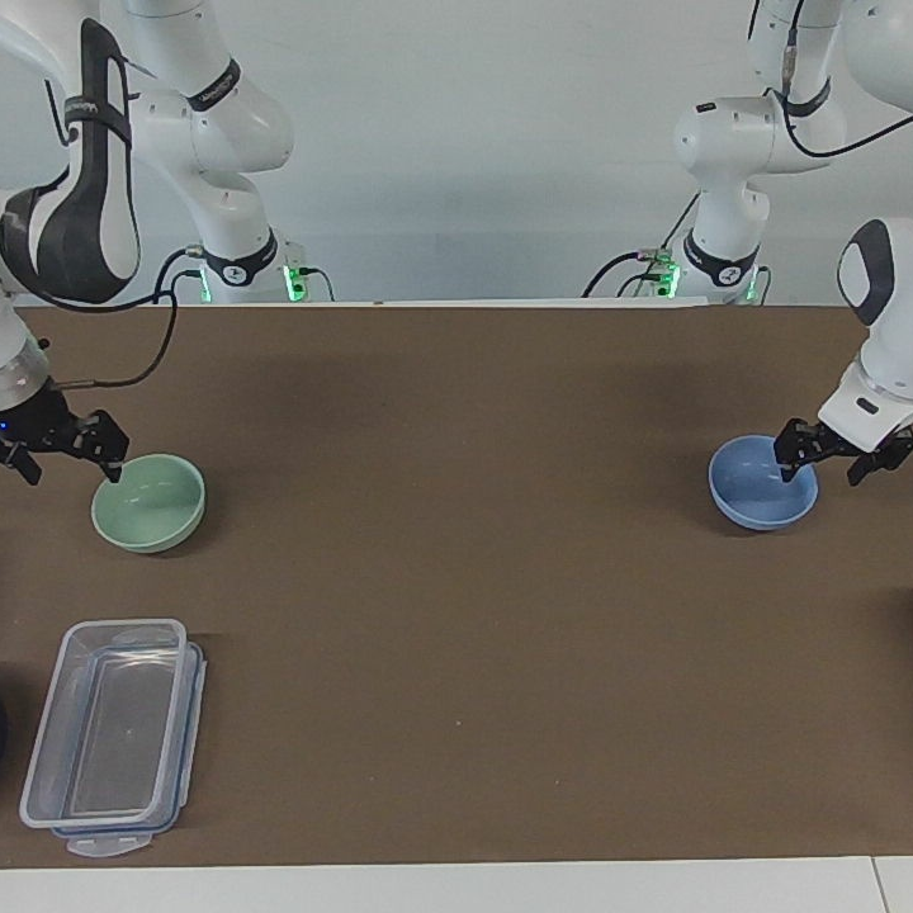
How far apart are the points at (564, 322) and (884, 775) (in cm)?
74.7
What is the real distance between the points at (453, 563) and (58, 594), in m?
0.480
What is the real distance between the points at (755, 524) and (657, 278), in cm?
61.7
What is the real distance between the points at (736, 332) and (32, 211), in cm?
95.4
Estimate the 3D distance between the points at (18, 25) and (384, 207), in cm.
116.5
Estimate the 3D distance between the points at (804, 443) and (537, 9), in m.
1.061
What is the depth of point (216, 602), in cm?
94.4
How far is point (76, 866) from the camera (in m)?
0.774
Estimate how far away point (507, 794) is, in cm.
82.4
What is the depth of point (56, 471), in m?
1.049
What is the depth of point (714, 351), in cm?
120.1
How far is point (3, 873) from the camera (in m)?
0.771
